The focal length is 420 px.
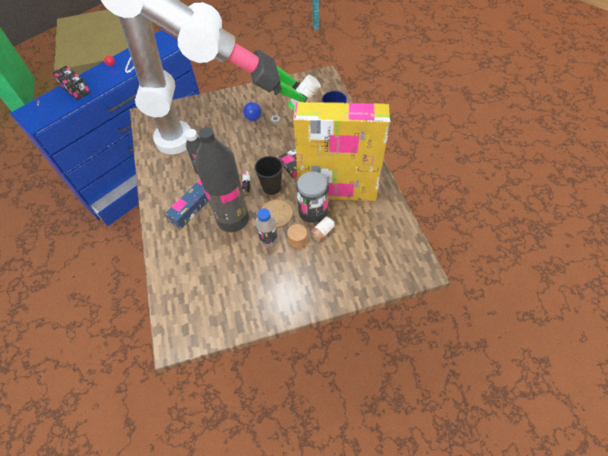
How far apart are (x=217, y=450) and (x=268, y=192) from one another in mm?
1046

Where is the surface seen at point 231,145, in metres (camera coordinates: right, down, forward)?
(-0.217, -0.247, 1.265)

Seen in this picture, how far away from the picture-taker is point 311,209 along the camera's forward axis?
104.6 centimetres

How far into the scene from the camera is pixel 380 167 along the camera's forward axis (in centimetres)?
102.2

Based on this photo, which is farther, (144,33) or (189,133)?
(189,133)

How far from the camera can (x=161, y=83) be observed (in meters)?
1.085

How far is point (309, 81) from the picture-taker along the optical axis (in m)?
1.095

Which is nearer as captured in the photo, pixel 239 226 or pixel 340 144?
pixel 340 144

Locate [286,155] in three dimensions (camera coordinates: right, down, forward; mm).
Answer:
(-49, -206, 1201)

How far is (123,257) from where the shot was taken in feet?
6.713

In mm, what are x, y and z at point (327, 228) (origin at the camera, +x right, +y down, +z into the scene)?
(60, 1, 1061)

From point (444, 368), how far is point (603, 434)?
0.589 meters

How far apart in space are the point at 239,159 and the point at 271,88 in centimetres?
26.3

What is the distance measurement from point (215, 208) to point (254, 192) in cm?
17.5

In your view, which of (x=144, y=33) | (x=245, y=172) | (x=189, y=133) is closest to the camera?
(x=144, y=33)

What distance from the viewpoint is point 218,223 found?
1.077 meters

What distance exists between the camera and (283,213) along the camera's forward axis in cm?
111.9

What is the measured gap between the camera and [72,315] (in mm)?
1890

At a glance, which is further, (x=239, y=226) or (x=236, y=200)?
(x=239, y=226)

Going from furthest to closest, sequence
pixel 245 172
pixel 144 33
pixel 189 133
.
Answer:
pixel 245 172, pixel 189 133, pixel 144 33

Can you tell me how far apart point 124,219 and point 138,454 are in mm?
1111

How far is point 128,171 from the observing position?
2113 millimetres

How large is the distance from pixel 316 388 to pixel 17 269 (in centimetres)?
153.5
